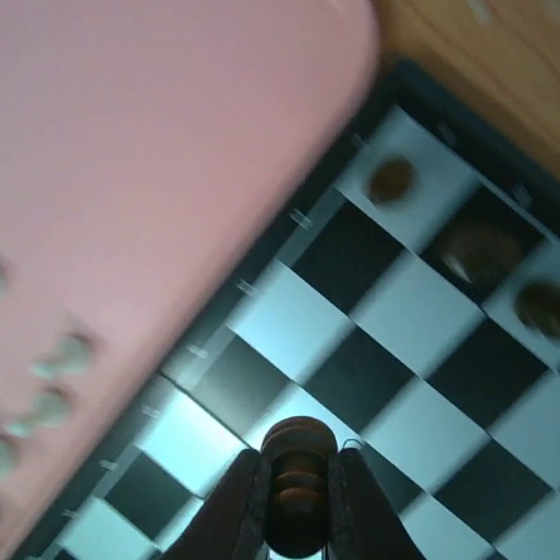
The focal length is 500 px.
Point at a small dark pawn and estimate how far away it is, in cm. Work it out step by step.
Pixel: (391, 182)
Edge pixels: (371, 201), (409, 162)
Apparent size = sqrt((409 - 371)^2 + (201 - 162)^2) = 54 px
Actual size ≈ 1.8 cm
Distance = focal length * actual size / apparent size = 500 * 1.8 / 54 = 16.7 cm
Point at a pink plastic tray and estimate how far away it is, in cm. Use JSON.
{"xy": [131, 138], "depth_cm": 19.1}
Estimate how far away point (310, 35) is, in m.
0.175
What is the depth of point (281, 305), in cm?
17.9
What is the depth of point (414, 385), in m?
0.175
